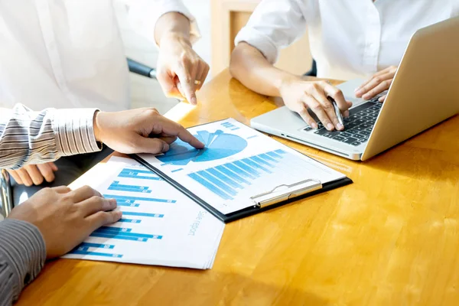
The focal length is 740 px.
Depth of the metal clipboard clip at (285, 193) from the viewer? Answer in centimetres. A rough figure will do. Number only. 115
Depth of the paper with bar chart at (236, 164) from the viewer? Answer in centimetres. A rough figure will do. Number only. 124
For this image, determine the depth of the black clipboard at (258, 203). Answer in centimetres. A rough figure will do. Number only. 112
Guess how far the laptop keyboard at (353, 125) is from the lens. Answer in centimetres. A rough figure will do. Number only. 140
